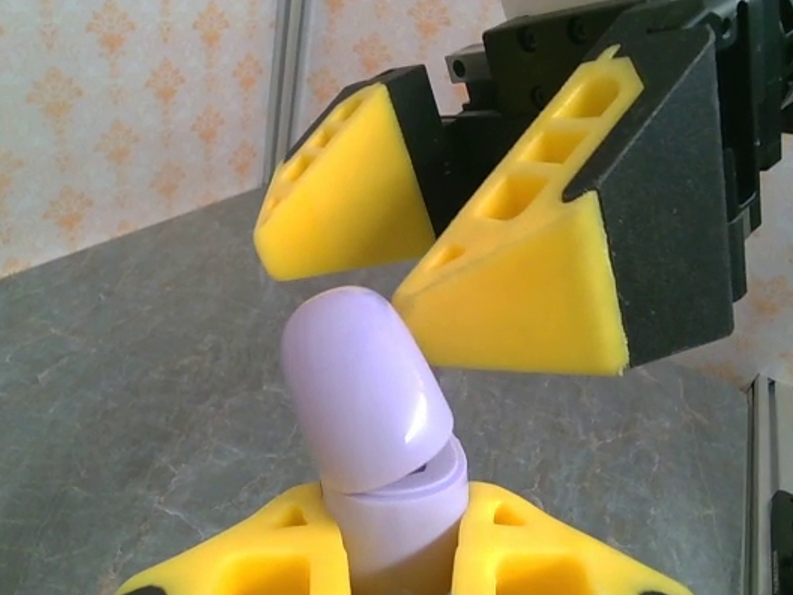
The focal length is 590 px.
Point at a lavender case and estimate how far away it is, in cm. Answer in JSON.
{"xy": [400, 522], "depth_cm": 7.3}
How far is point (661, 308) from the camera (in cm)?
10.3
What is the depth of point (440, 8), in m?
0.73
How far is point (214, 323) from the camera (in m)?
0.59
